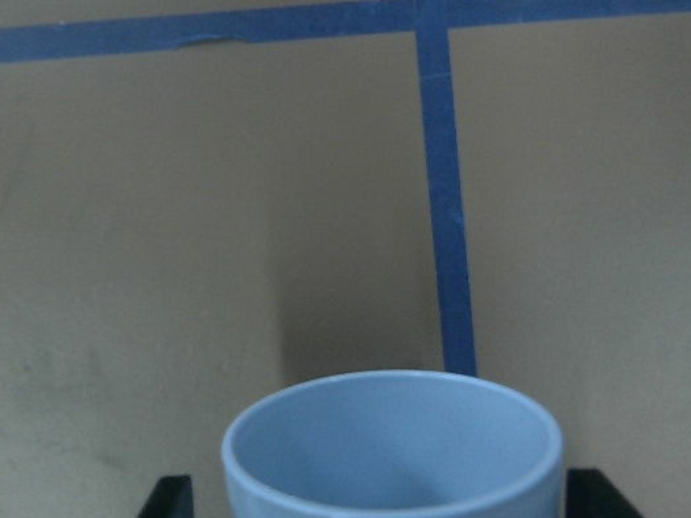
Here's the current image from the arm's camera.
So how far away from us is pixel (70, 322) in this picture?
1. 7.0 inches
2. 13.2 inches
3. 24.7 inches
1.
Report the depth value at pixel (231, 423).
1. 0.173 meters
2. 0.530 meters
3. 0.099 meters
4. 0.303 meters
1.
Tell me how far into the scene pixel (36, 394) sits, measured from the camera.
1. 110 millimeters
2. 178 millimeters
2.
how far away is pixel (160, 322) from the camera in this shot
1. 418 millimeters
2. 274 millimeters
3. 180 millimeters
3.
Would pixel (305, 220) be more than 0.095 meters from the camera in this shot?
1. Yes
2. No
1.
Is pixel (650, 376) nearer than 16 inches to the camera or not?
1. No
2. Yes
2.
